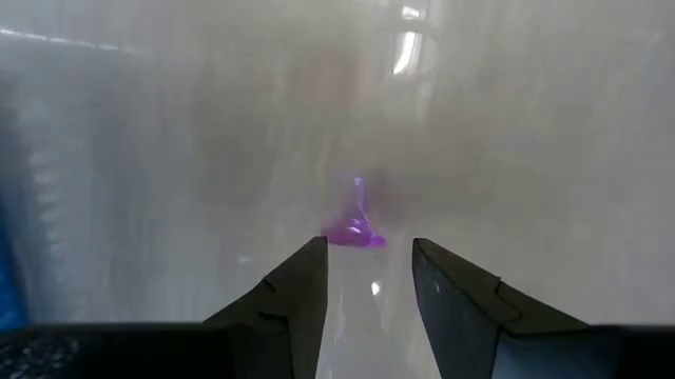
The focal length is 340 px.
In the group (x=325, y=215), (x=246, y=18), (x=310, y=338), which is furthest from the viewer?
(x=325, y=215)

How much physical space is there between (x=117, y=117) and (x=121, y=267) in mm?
54

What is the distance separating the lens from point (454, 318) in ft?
0.25

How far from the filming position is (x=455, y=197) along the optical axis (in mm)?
118

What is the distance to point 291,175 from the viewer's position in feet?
0.37

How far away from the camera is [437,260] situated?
87 millimetres

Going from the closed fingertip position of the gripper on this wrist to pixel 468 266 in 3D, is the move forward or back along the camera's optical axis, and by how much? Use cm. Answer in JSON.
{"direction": "back", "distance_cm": 2.6}

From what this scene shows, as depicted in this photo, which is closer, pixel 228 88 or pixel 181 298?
pixel 228 88

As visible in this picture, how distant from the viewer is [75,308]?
0.13m

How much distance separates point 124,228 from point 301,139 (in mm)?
69

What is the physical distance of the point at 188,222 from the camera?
0.12 m

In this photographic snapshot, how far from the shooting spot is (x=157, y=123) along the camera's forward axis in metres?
0.11

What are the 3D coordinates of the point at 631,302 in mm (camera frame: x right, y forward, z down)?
(117, 136, 44)

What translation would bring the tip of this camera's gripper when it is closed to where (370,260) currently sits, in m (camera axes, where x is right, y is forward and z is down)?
(0.001, 0.015, 0.006)

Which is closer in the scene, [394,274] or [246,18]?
[246,18]

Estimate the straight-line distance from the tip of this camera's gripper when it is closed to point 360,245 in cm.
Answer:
1.3

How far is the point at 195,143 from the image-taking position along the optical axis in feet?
0.36

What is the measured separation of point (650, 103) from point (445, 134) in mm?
67

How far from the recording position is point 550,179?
117mm

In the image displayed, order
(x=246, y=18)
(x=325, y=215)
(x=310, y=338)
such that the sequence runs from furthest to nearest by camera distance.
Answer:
(x=325, y=215) → (x=246, y=18) → (x=310, y=338)

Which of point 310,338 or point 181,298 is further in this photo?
point 181,298

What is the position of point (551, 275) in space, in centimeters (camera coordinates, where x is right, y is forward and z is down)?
(8.1, 13.0, 3.2)

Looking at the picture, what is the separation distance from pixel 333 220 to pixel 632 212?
10.8cm

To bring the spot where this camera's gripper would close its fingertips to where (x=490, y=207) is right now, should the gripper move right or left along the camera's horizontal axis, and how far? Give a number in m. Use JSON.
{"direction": "right", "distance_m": 0.043}

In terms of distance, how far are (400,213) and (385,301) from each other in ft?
0.12

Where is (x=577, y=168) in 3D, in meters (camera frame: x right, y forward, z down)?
(0.081, 0.116, -0.008)

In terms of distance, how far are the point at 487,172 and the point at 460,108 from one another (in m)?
0.02
